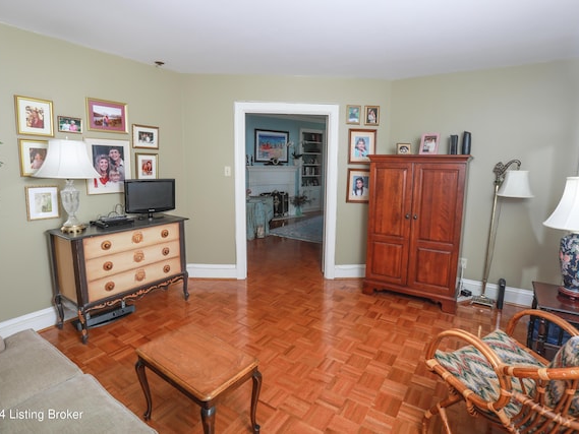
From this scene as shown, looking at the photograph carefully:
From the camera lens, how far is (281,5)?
204 centimetres

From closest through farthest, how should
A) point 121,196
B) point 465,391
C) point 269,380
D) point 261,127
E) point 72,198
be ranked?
point 465,391 < point 269,380 < point 72,198 < point 121,196 < point 261,127

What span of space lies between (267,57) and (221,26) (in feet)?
2.27

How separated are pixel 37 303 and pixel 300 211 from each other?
592 centimetres

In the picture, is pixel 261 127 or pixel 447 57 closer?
pixel 447 57

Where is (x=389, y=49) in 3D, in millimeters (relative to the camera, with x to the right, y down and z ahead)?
(827, -1393, 2740)

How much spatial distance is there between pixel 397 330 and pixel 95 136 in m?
3.11

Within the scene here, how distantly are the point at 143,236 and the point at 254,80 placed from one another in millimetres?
1988

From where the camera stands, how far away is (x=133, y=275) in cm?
286

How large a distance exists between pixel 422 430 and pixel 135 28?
315 centimetres

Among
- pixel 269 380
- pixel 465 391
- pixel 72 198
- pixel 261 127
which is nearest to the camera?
pixel 465 391

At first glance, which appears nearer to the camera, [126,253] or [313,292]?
[126,253]

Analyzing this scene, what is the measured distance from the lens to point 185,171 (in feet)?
12.4

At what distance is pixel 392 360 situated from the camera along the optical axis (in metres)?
2.33

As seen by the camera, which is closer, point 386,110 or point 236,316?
point 236,316

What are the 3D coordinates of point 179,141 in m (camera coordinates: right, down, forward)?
(-1.21, -0.83, 3.69)

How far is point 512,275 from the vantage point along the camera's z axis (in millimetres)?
3291

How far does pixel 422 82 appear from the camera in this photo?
11.5ft

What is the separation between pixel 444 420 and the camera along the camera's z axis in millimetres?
1512

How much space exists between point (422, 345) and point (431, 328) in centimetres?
32

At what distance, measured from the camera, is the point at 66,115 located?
9.04ft

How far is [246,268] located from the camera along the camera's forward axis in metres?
4.09

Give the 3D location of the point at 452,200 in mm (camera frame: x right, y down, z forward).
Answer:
(1482, -149, 2999)
